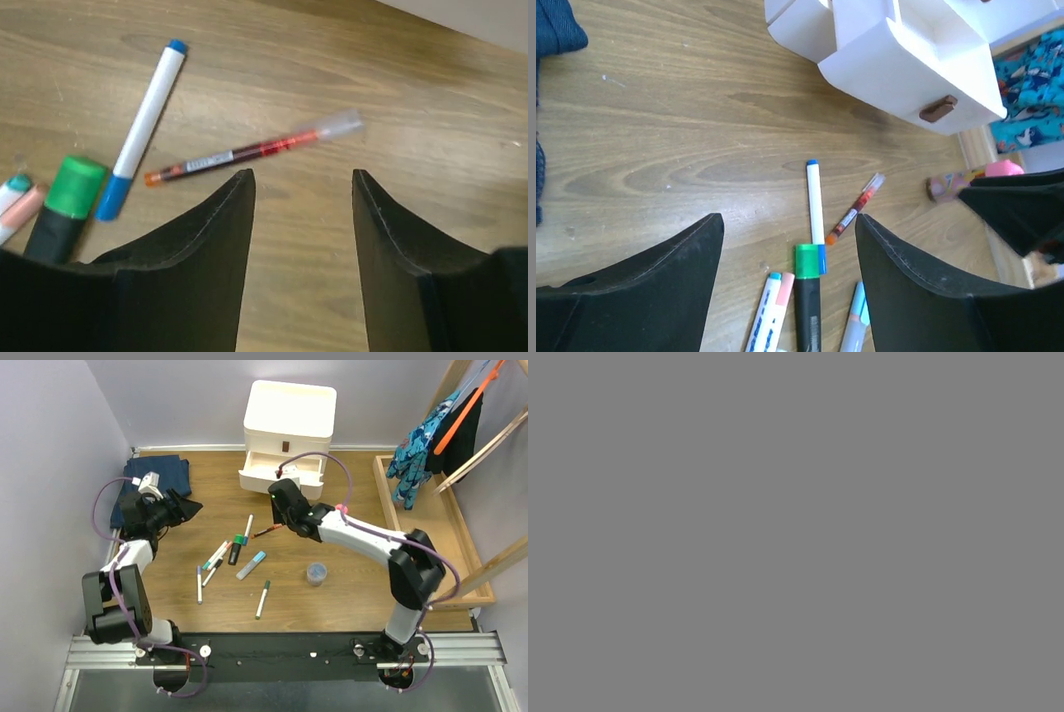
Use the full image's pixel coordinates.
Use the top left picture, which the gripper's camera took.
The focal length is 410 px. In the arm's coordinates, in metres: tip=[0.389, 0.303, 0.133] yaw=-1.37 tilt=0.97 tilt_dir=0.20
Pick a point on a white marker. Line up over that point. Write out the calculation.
White marker: pixel (143, 127)
Spot straight below the gripper: (309, 175)
Offset right in the image ~ -0.105 m
Offset up in the image ~ 0.032 m
Image right, in the arm's axes = (cos(yaw), sin(yaw)) = (cos(-1.37), sin(-1.37)) = (0.199, -0.980)
Image up, in the arm's axes = (-sin(yaw), cos(yaw)) = (0.980, 0.199)
Move = offset right * image right + offset up * image up = -0.105 * (0.199, -0.980) + 0.032 * (0.980, 0.199) = (0.010, 0.109) m
New position = tip + move = (0.389, 0.303) + (0.010, 0.109) = (0.399, 0.412) m
Length of the move = sqrt(0.010**2 + 0.109**2) = 0.109 m
Lined up before the move (within 0.02 m)? 0.109 >= 0.02, so no
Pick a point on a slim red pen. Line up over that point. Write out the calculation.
Slim red pen: pixel (250, 151)
Spot straight below the gripper: (309, 175)
Offset right in the image ~ -0.037 m
Offset up in the image ~ 0.016 m
Image right, in the arm's axes = (cos(yaw), sin(yaw)) = (cos(-1.37), sin(-1.37)) = (0.199, -0.980)
Image up, in the arm's axes = (-sin(yaw), cos(yaw)) = (0.980, 0.199)
Move = offset right * image right + offset up * image up = -0.037 * (0.199, -0.980) + 0.016 * (0.980, 0.199) = (0.008, 0.039) m
New position = tip + move = (0.389, 0.303) + (0.008, 0.039) = (0.397, 0.342) m
Length of the move = sqrt(0.008**2 + 0.039**2) = 0.040 m
Lined up before the move (within 0.02 m)? 0.040 >= 0.02, so no
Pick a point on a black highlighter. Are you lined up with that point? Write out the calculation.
Black highlighter: pixel (63, 209)
Spot straight below the gripper: (309, 175)
Offset right in the image ~ -0.150 m
Offset up in the image ~ -0.019 m
Image right, in the arm's axes = (cos(yaw), sin(yaw)) = (cos(-1.37), sin(-1.37)) = (0.199, -0.980)
Image up, in the arm's axes = (-sin(yaw), cos(yaw)) = (0.980, 0.199)
Move = offset right * image right + offset up * image up = -0.150 * (0.199, -0.980) + (-0.019) * (0.980, 0.199) = (-0.048, 0.143) m
New position = tip + move = (0.389, 0.303) + (-0.048, 0.143) = (0.341, 0.446) m
Length of the move = sqrt((-0.048)**2 + 0.143**2) = 0.151 m
Lined up (within 0.02 m)? 0.151 >= 0.02, so no
